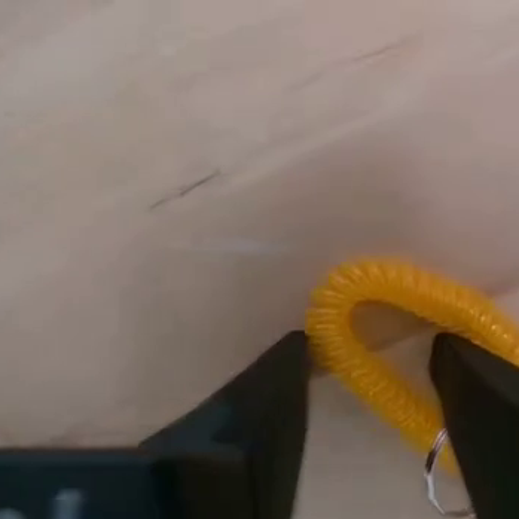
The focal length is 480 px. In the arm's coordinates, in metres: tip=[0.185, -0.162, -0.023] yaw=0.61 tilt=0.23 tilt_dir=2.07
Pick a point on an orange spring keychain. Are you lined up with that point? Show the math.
Orange spring keychain: at (411, 335)
Going straight down, the gripper lands at: (377, 356)
Offset right in the image ≈ 0.006 m
Offset up in the image ≈ 0.005 m
Image right, in the arm's axes = (cos(yaw), sin(yaw)) = (cos(0.61), sin(0.61)) = (0.820, 0.573)
Image up, in the arm's axes = (-sin(yaw), cos(yaw)) = (-0.573, 0.820)
Move = offset right * image right + offset up * image up = 0.006 * (0.820, 0.573) + 0.005 * (-0.573, 0.820) = (0.002, 0.008) m
Target = tip + move = (0.185, -0.162) + (0.002, 0.008) = (0.187, -0.154) m
Length of the move = sqrt(0.002^2 + 0.008^2) = 0.008 m
Lined up (within 0.02 m)? 0.008 < 0.02, so yes
